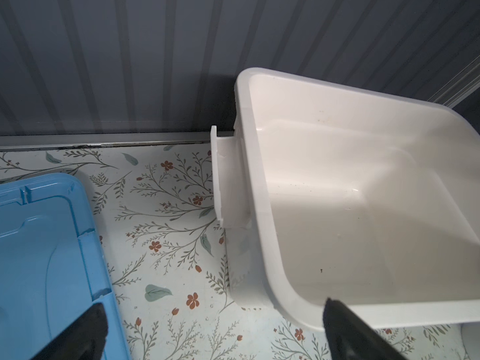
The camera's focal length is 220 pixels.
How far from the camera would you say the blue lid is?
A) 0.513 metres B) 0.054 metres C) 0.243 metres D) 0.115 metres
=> C
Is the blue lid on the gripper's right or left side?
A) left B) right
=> A
